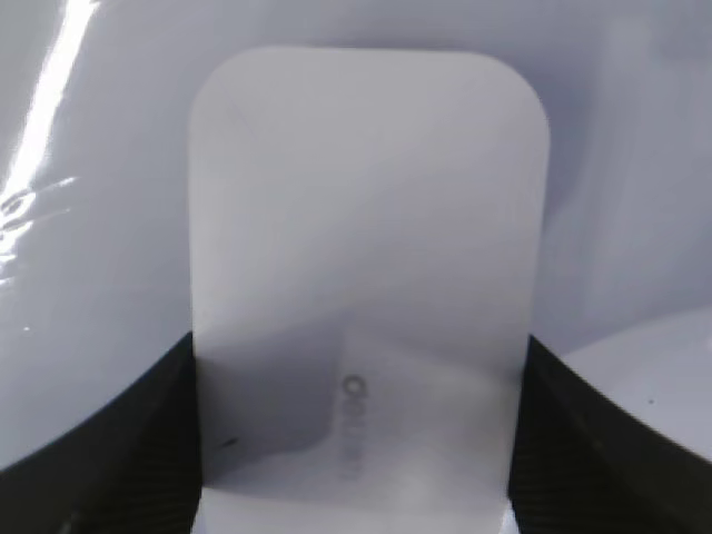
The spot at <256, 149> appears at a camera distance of 4 in.
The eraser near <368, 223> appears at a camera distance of 4 in.
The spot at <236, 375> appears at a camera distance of 4 in.
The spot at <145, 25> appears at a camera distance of 5 in.
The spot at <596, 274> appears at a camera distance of 6 in.
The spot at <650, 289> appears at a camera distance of 6 in.
